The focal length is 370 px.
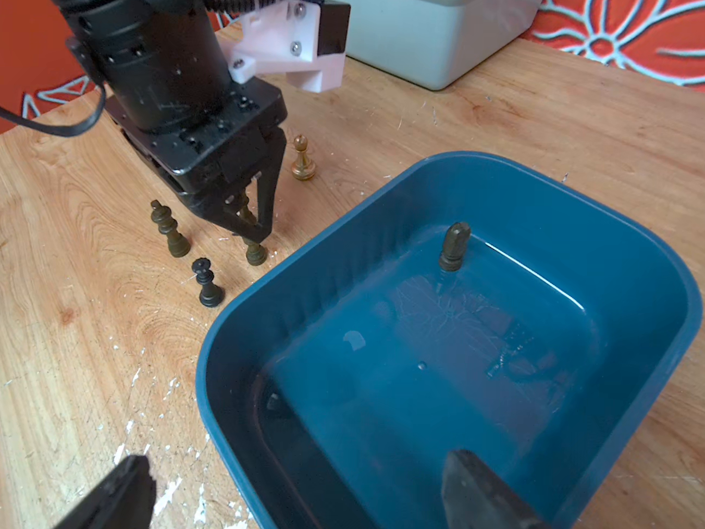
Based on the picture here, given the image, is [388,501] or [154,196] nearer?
[388,501]

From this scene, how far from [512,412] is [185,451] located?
0.20 m

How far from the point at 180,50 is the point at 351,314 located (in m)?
0.19

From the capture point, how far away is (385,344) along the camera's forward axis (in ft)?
0.86

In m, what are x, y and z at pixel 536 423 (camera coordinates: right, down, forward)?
(0.105, 0.087, 0.233)

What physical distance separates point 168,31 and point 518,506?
0.19 meters

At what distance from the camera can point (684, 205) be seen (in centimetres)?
34.0

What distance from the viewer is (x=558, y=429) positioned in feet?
0.75

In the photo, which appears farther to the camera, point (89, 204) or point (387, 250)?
point (89, 204)

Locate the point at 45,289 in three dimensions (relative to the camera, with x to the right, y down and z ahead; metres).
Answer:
(-0.275, 0.021, 0.288)

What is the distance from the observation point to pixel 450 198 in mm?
300

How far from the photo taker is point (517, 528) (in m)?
0.07

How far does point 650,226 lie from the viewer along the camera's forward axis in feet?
1.07

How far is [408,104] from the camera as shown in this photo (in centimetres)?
44.0

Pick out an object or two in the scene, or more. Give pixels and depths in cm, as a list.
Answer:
- teal storage box [436,375]: 24.9 cm
- gold pawn [302,158]: 36.1 cm

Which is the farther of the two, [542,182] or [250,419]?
[542,182]

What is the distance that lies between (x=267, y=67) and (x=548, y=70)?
0.40 meters

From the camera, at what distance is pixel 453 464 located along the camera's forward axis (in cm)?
10.1
